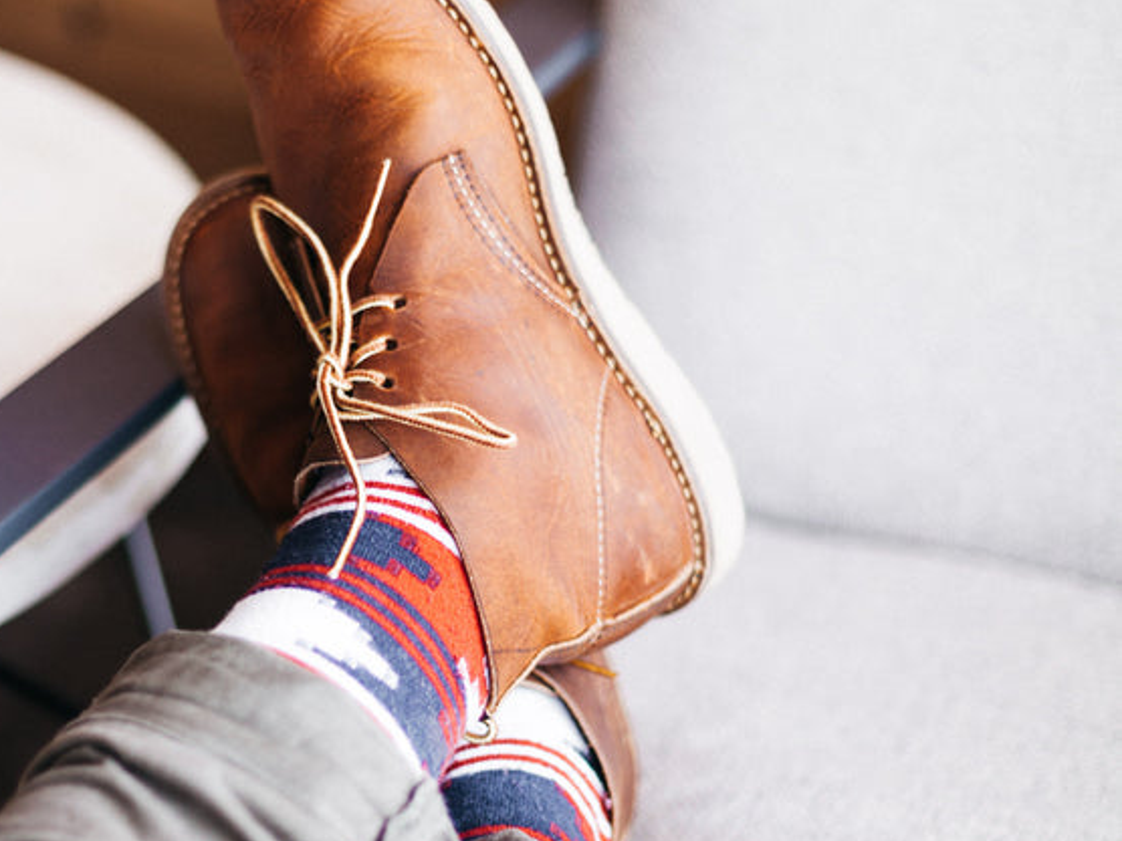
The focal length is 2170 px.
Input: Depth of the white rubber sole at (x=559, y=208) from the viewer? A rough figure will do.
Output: 29in
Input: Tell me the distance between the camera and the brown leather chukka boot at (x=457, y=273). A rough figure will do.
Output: 29in
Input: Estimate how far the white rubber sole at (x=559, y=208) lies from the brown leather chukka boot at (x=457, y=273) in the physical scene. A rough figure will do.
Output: 2in
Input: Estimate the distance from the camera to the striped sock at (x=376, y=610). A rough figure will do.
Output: 26in
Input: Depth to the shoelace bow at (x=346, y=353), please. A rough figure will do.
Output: 28in
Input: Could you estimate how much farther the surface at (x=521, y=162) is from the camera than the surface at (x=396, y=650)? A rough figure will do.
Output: 4in
